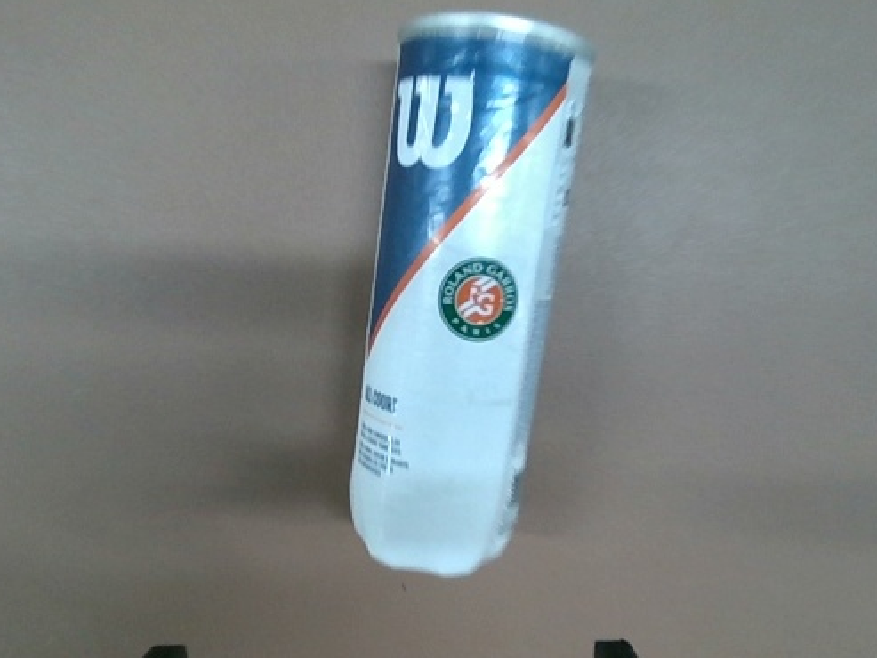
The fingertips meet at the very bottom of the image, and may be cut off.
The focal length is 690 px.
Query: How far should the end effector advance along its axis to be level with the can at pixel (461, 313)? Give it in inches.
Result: Approx. 4.0 inches.
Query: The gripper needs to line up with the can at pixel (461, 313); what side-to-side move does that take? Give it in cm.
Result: It's 2.0 centimeters to the right.
